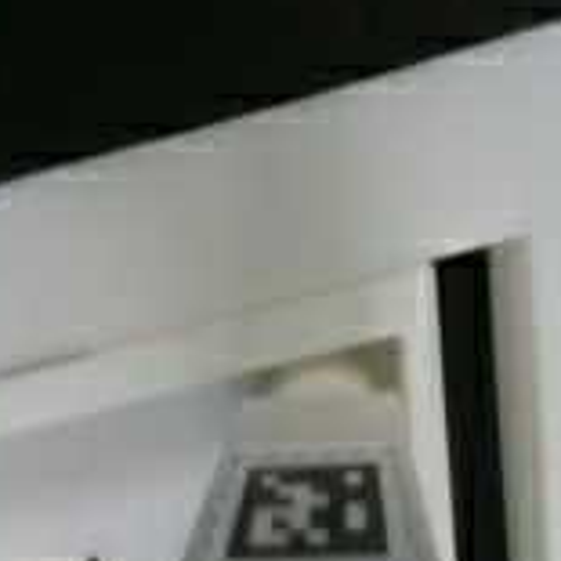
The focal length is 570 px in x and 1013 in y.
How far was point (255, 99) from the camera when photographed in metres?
0.135

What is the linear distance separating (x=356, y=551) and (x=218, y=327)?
52 mm

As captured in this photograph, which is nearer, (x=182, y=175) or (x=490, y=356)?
(x=182, y=175)

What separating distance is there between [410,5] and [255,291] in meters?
0.054

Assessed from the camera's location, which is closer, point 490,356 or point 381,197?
point 381,197

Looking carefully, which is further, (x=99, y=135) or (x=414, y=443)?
(x=99, y=135)

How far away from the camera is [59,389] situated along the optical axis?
0.380ft

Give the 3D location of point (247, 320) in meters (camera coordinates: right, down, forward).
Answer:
(-0.006, 0.004, 0.113)

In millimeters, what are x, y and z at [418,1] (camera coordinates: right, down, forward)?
(31, -36, 130)

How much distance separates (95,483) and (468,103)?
10.1cm

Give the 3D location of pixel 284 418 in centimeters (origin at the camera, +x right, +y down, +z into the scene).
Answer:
(0.1, 1.4, 10.6)

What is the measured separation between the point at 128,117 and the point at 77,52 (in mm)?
14

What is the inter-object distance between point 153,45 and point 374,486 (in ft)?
0.275

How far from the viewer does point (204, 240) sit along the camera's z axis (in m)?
0.112

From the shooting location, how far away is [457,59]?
4.15 inches

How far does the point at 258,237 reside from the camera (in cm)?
11.1

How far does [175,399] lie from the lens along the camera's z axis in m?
0.141

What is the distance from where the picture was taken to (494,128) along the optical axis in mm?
106

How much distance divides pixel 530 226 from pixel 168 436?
8.7 centimetres

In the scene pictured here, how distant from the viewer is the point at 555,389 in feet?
0.349

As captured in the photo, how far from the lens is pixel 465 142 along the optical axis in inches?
4.19
